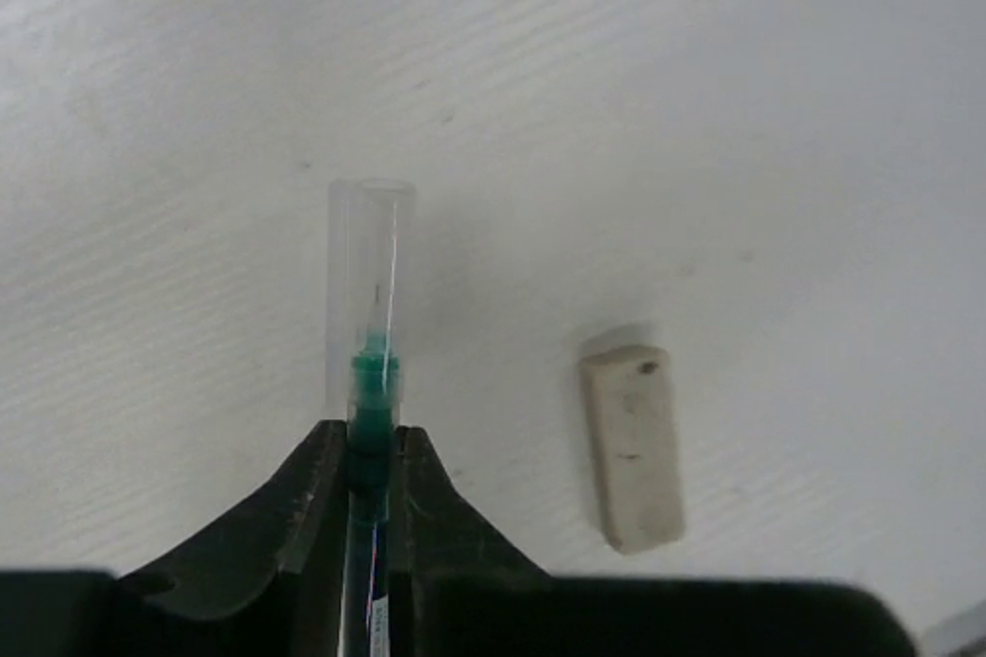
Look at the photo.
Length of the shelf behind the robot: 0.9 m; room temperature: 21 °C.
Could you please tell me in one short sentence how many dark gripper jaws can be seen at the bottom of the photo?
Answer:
There are two dark gripper jaws.
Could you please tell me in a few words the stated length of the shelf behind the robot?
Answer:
0.9 m
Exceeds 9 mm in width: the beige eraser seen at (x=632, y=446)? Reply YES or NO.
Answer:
YES
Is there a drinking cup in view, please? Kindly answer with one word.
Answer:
No
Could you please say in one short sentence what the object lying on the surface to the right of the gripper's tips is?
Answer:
It looks like a worn beige eraser with a few dark marks.
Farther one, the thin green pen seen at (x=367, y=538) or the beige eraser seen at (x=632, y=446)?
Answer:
the beige eraser
